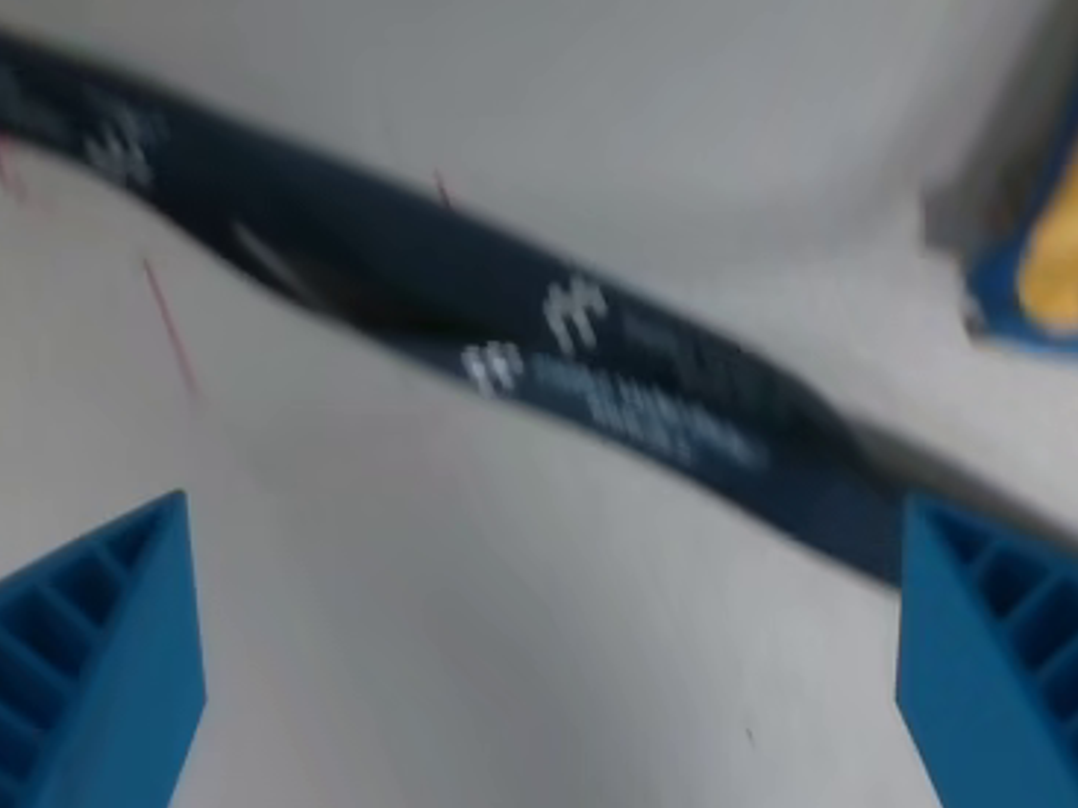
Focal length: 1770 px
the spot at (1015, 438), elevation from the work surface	0.000 meters.
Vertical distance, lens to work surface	0.367 meters.
